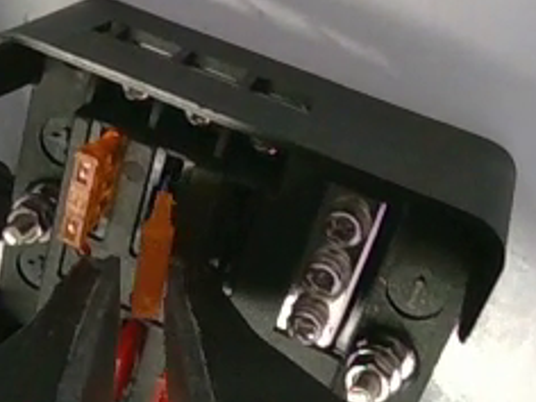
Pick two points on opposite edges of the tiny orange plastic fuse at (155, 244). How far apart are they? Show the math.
Physical size ≈ 2.2 cm
Opposite edges: (145, 316), (163, 192)
Size in pixels = √((163 − 145)² + (316 − 192)²) = 125 px
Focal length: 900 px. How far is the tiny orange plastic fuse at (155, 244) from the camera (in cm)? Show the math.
Distance = focal length × physical size / size in pixels = 900 × 2.2 / 125 = 15.8 cm
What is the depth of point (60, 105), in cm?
15.9
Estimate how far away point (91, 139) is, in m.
0.151
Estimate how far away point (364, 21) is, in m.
0.153
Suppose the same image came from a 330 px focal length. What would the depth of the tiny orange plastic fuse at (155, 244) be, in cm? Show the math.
Distance = focal length × physical size / size in pixels = 330 × 2.2 / 125 = 5.8 cm
